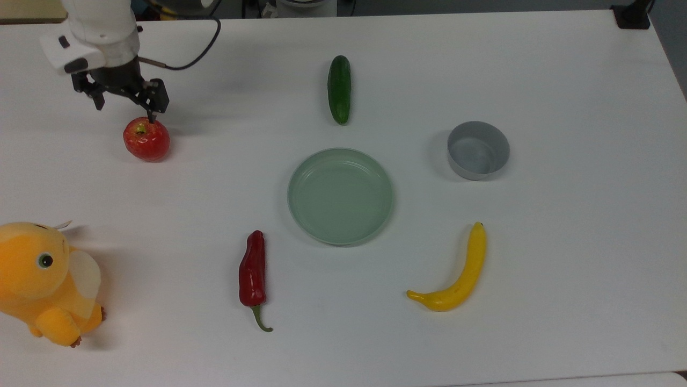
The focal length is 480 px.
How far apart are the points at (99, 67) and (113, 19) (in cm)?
10.7
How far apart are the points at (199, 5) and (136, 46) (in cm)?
11.9
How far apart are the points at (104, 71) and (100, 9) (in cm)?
13.1
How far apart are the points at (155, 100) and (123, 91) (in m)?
0.05
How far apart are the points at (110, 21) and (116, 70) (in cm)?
10.0
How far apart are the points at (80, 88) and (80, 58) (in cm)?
15.8
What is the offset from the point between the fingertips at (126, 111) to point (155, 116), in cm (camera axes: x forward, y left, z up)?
-1.0, -5.5, -1.1
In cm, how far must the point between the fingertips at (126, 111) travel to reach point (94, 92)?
6.7
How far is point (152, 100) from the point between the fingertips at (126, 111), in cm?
6.9
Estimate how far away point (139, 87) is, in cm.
78.4
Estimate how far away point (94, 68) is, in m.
0.72
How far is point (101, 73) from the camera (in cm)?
72.4
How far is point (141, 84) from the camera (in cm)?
78.5
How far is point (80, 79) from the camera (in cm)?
78.7
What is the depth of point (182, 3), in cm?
65.9
